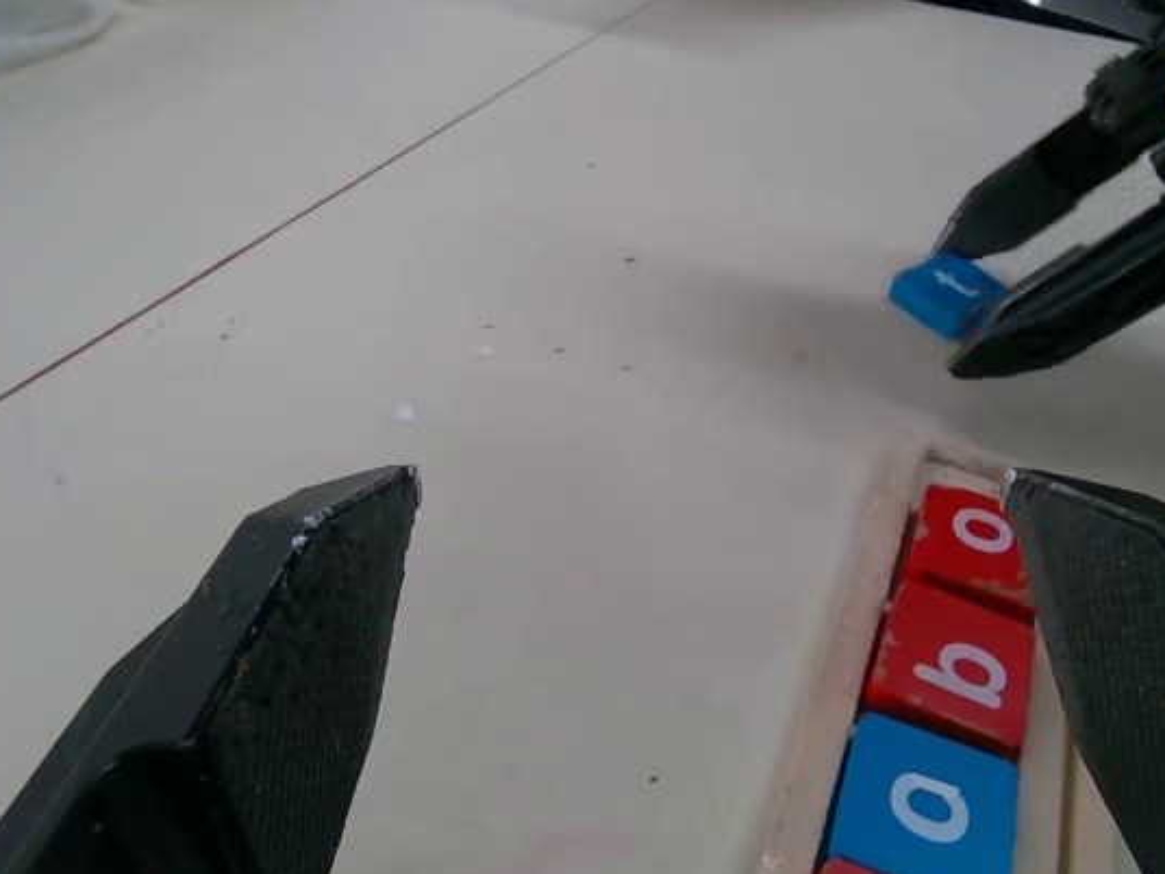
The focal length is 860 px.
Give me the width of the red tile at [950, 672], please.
3.1 centimetres
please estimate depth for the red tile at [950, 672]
Maybe 17.8 centimetres.
